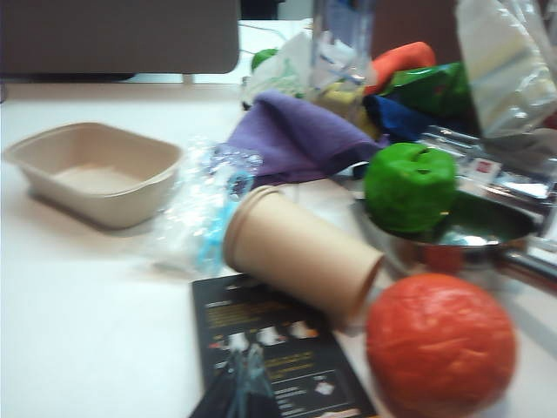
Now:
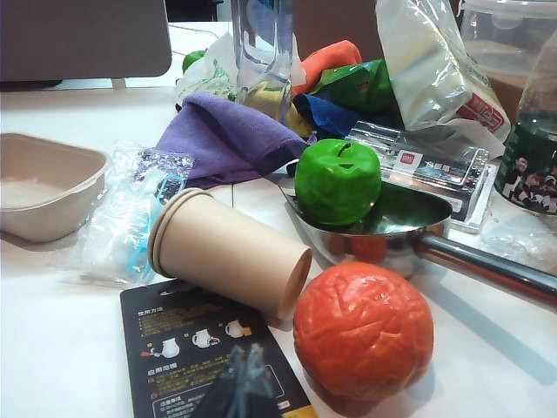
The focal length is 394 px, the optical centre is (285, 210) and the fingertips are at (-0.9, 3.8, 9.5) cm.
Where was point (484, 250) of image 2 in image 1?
out of view
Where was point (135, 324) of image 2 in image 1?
[203, 315]
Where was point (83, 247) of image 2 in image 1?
[157, 237]
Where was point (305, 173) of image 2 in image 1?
[377, 177]
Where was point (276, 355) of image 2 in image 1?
[341, 361]
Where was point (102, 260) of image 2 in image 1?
[175, 250]
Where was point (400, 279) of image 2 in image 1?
[486, 296]
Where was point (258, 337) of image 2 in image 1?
[322, 340]
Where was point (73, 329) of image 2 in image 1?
[145, 315]
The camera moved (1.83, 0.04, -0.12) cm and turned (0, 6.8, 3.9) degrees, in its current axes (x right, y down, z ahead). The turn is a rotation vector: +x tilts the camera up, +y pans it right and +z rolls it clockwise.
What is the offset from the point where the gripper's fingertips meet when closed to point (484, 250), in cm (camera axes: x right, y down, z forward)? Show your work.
In image 1: out of view, so can't triangulate
Estimated depth ≈ 24.4 cm
Right of the camera = (x - centre x) × depth / focal length = (484 - 285) × 24.4 / 394 = 12.3 cm
Down from the camera = (y - centre y) × depth / focal length = (250 - 210) × 24.4 / 394 = 2.5 cm
From the fingertips = (right, down, depth) - fingertips = (12.3, 2.5, 24.4) - (-0.9, 3.8, 9.5) = (13.2, -1.3, 14.9) cm
Would the fingertips close on that exact spot? no
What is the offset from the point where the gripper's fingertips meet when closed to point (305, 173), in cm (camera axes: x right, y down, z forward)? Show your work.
In image 1: (377, 177)
Lens distortion: small
Without the rotation = (377, 177) rotated by (0, -6.8, -3.9) degrees = (326, 173)
Parallax in x = 326 - 305 = 21 px
Pixels from centre = 326 - 285 = 41 px
Depth = (focal length × move right - pixels from centre × move ahead) / parallax = (394 × 1.83 - 41 × (-0.12)) / 21 = (721.02 - (-4.92)) / 21 = 725.94 / 21 = 34.6 cm
Right of the camera = (x - centre x) × depth / focal length = (305 - 285) × 34.6 / 394 = 1.8 cm
Down from the camera = (y - centre y) × depth / focal length = (173 - 210) × 34.6 / 394 = -3.2 cm
From the fingertips = (right, down, depth) - fingertips = (1.8, -3.2, 34.6) - (-0.9, 3.8, 9.5) = (2.7, -7.0, 25.1) cm
Would the fingertips close on that exact spot? no
